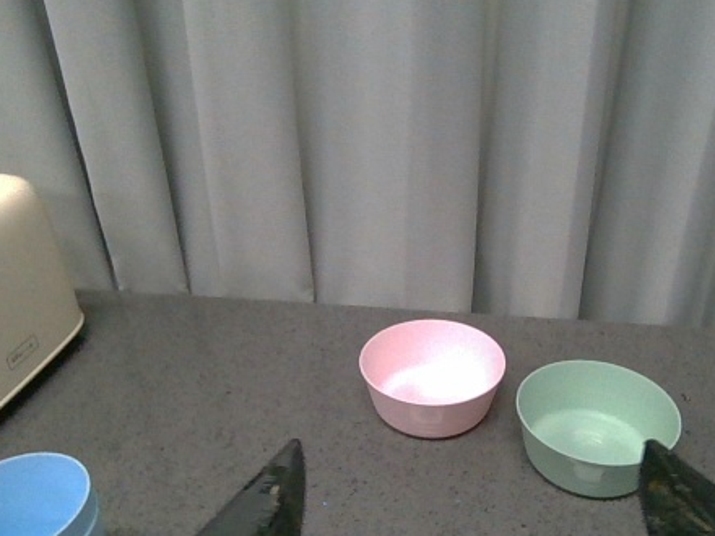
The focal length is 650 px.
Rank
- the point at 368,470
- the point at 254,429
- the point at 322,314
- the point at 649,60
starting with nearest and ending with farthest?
the point at 368,470 < the point at 254,429 < the point at 649,60 < the point at 322,314

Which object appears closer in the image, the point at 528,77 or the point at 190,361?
the point at 528,77

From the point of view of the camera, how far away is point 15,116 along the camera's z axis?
652mm

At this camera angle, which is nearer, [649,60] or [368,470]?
[368,470]

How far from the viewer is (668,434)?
0.44m

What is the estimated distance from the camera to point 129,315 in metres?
0.70

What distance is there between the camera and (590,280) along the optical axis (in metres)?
0.67

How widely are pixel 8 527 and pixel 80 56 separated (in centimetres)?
40.1

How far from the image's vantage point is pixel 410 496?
0.45m

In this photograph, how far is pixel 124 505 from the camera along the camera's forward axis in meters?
0.46

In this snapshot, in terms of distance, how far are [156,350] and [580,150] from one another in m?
0.44

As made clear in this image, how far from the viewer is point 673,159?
0.59 m

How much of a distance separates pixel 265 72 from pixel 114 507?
0.38m

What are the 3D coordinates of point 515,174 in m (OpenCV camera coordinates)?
(0.154, -0.090, 0.625)

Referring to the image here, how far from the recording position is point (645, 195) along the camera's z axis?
622mm

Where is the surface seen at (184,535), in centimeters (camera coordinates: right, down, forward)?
(-11.6, 18.0, 43.3)

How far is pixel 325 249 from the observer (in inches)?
27.24

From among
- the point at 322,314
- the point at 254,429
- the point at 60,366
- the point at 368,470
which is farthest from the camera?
the point at 322,314

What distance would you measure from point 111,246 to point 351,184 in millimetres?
273

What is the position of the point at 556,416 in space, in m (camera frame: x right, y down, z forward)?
(0.162, 0.121, 0.510)

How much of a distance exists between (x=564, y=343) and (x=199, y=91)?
1.363ft

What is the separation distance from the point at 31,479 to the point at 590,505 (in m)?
0.36
